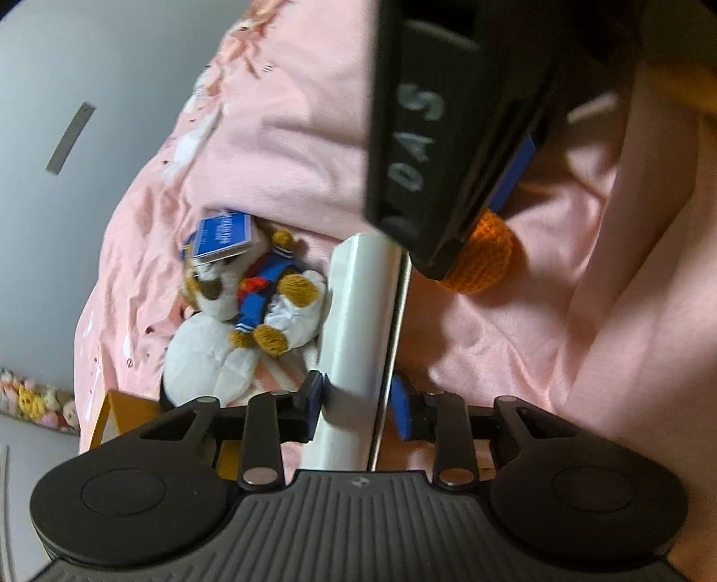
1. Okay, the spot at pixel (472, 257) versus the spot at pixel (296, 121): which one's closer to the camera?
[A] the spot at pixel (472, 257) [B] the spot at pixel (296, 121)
A
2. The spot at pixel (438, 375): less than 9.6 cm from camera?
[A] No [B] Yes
A
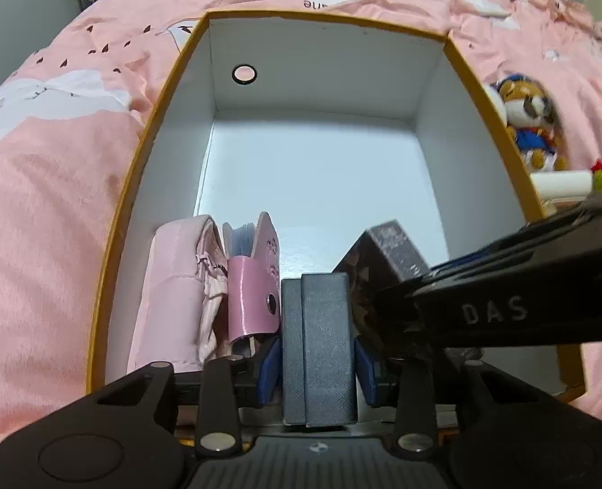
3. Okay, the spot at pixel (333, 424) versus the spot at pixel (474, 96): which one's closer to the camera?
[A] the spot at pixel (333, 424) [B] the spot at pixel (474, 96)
A
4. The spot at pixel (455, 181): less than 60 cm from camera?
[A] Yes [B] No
A
